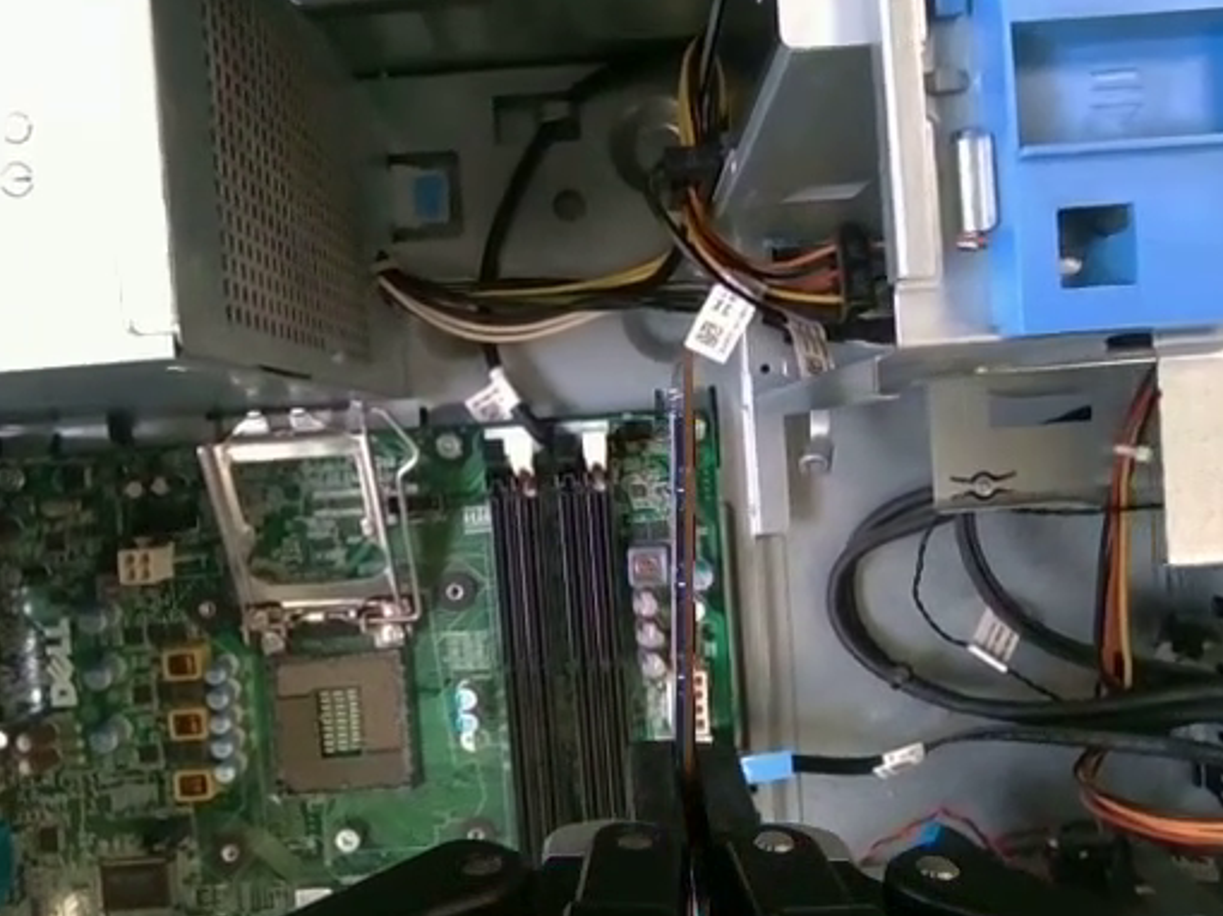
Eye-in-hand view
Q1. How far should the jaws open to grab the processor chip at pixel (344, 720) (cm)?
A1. Approximately 4.0 centimetres

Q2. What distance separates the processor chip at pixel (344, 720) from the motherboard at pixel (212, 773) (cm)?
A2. Approximately 4.3 centimetres

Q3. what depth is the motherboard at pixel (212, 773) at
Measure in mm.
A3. Approximately 285 millimetres

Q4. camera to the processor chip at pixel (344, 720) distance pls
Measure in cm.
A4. Approximately 28.5 centimetres

